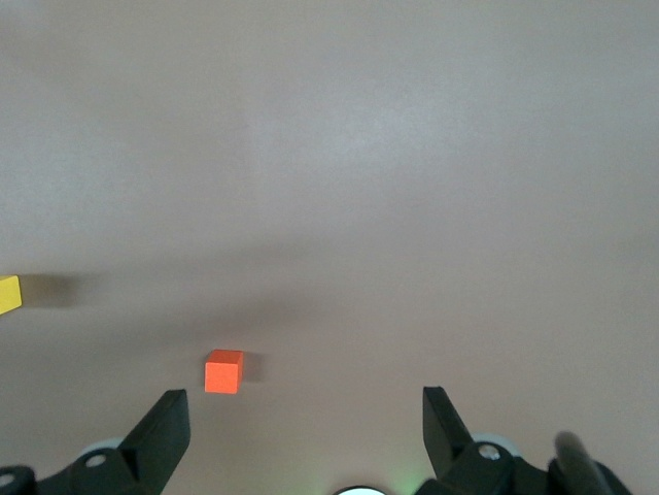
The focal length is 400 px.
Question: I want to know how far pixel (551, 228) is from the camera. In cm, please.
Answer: approx. 63.9 cm

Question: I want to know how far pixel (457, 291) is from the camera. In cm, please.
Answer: approx. 65.1 cm

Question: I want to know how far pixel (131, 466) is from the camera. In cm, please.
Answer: approx. 11.2 cm

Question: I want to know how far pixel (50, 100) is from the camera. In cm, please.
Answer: approx. 58.0 cm

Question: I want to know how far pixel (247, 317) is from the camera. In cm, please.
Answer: approx. 64.7 cm

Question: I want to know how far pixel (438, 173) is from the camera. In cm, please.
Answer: approx. 61.8 cm

